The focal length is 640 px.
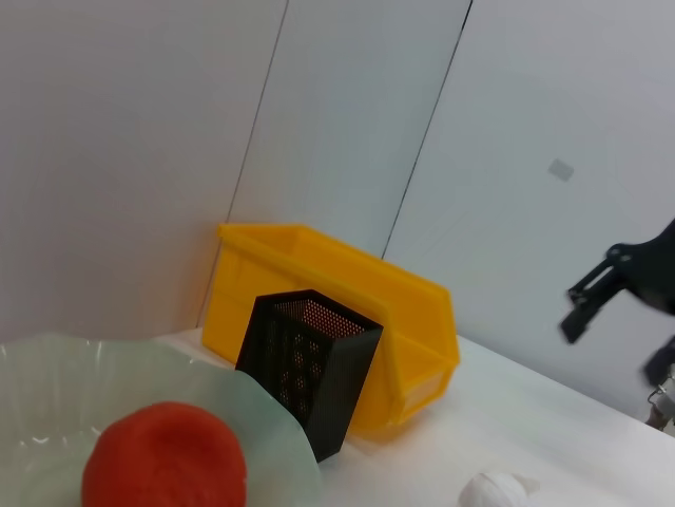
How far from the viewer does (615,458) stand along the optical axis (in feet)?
2.181

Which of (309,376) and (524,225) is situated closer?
(309,376)

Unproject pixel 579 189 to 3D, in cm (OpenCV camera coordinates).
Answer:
(33.2, -8.9, 86.3)

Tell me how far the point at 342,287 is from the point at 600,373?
0.520 m

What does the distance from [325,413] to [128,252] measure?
21.0 cm

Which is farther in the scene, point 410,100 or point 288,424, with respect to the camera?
point 410,100

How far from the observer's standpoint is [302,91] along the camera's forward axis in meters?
0.646

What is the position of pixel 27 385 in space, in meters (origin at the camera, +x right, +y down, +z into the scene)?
(-0.187, 0.080, 0.402)

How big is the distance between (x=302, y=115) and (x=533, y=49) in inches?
15.37

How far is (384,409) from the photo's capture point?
51.1 cm

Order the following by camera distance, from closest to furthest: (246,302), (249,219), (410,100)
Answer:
1. (246,302)
2. (249,219)
3. (410,100)

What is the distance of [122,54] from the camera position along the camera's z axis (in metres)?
0.449

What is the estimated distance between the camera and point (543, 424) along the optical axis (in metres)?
0.694

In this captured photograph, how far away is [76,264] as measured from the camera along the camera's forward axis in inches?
19.07

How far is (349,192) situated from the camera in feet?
2.690

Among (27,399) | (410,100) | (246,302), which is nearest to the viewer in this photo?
(27,399)

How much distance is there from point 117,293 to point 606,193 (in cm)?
63.4

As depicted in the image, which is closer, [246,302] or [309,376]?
[309,376]

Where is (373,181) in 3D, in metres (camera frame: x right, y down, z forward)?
(0.059, -0.102, 0.863)

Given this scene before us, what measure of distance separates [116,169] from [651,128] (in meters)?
0.666

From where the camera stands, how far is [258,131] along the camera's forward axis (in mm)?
612

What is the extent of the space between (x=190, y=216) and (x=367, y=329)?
0.197 metres

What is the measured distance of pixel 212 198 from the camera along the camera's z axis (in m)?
0.591
